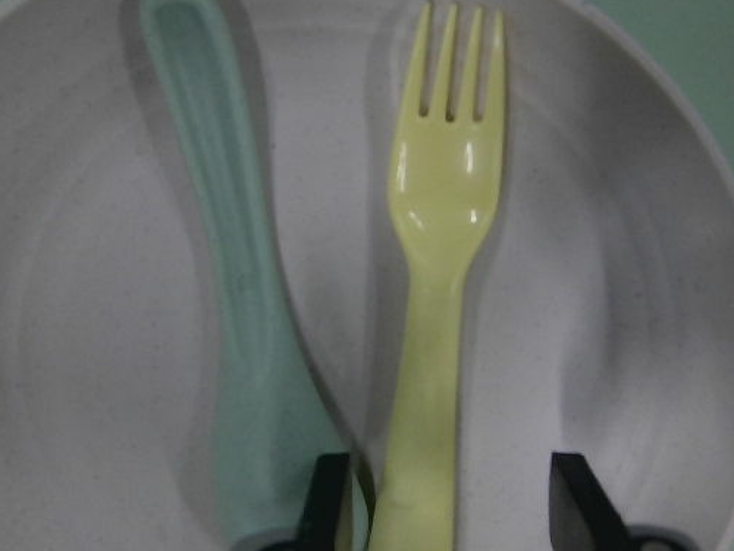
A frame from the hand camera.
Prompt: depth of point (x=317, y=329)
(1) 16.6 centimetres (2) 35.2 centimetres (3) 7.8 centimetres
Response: (1) 16.6 centimetres

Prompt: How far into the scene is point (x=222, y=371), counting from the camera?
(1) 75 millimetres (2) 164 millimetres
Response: (2) 164 millimetres

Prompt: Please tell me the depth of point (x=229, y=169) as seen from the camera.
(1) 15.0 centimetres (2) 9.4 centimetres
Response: (1) 15.0 centimetres

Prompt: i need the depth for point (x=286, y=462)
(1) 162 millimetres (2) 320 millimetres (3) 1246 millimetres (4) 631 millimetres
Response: (1) 162 millimetres

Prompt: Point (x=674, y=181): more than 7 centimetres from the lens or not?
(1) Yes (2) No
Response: (1) Yes

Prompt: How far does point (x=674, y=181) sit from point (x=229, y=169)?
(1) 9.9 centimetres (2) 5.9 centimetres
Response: (1) 9.9 centimetres

